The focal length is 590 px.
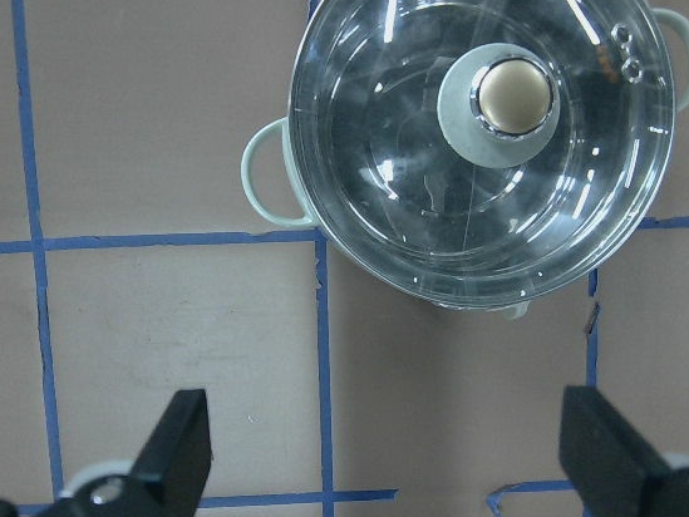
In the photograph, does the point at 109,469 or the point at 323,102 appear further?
the point at 109,469

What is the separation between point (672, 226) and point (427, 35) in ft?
0.908

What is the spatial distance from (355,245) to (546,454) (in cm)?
30.3

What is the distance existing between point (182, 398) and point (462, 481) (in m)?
0.451

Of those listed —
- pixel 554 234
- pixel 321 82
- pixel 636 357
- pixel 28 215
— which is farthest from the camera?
pixel 636 357

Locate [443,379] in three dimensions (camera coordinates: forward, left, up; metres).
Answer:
(0.518, -0.087, -0.107)

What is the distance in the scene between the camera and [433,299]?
0.363 metres

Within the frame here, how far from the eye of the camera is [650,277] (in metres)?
0.517

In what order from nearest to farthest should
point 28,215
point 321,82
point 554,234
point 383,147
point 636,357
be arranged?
point 321,82
point 554,234
point 383,147
point 28,215
point 636,357

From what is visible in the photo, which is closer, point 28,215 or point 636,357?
point 28,215

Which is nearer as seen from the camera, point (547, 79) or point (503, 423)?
point (547, 79)

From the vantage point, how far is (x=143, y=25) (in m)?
0.476

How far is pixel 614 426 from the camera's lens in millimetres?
122

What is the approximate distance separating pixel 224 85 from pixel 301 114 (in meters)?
0.152

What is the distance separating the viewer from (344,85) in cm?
42.9

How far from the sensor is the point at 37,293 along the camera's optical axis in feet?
1.624

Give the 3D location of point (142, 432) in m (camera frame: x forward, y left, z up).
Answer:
(0.512, 0.177, -0.152)

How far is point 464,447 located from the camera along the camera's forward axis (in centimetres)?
52.6

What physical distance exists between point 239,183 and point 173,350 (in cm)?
15.4

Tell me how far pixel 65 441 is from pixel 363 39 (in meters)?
0.415

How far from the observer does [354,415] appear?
518 mm

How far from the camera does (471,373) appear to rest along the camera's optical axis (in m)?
0.518

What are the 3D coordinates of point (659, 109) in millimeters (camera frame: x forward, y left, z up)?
(364, -195, 92)
